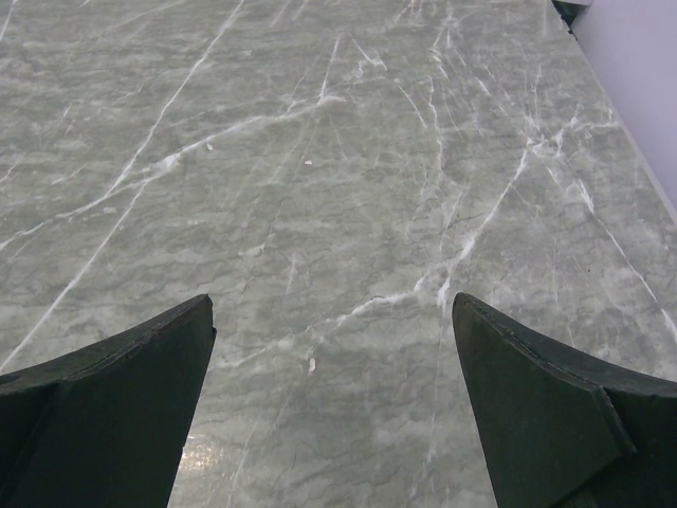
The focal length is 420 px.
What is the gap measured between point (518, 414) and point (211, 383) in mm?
175

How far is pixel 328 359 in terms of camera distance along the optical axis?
0.766 ft

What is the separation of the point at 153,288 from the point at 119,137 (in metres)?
0.142

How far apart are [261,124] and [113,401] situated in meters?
0.280

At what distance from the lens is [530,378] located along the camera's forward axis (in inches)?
3.41

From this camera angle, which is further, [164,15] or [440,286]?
[164,15]

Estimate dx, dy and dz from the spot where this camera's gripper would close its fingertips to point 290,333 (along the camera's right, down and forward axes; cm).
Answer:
(-2.7, 2.9, 9.1)

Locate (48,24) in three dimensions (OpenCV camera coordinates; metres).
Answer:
(-0.283, -0.215, 0.390)

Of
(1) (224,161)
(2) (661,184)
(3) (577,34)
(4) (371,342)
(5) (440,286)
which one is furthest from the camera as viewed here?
(3) (577,34)

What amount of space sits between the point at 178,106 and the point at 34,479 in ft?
1.068

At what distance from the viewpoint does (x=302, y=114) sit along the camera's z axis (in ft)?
1.117

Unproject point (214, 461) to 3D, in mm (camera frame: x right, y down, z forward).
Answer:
(-65, 103, 203)

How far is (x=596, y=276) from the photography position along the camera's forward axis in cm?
27.2

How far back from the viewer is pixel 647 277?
0.274 meters

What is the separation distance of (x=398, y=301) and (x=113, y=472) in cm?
18.8

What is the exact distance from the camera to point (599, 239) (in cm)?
28.8

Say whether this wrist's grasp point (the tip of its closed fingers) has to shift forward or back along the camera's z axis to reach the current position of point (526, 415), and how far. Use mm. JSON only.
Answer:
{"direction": "back", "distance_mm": 60}

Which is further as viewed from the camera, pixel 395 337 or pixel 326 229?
pixel 326 229

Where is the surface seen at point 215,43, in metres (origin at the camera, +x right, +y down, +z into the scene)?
(-0.123, -0.195, 0.388)

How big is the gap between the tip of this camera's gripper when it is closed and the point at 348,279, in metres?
0.112

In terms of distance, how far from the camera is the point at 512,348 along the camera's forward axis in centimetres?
9.5

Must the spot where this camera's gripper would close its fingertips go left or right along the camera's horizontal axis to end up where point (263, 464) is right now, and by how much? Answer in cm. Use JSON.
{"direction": "left", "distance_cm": 3.5}

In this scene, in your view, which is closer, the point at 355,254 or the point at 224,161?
the point at 355,254

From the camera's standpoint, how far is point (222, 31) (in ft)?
1.308

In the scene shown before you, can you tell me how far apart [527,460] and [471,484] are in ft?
0.447

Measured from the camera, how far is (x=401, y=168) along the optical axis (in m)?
0.314

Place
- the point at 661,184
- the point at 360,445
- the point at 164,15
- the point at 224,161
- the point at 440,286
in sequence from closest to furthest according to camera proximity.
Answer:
the point at 360,445 → the point at 440,286 → the point at 224,161 → the point at 661,184 → the point at 164,15
